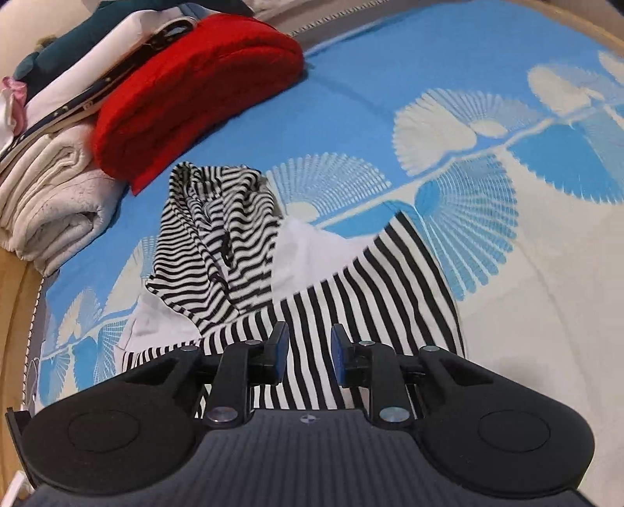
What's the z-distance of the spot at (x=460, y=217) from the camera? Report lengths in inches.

It's about 11.3 in away.

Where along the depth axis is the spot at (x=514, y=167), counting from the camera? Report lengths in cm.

Around 28.1 cm.

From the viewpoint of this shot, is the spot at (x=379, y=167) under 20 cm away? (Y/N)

N.

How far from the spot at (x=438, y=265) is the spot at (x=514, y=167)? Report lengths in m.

About 0.175 m.

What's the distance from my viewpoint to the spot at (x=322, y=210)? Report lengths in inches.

Depth: 14.7 in.

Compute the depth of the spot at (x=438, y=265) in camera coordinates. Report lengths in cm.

Depth: 26.6 cm.

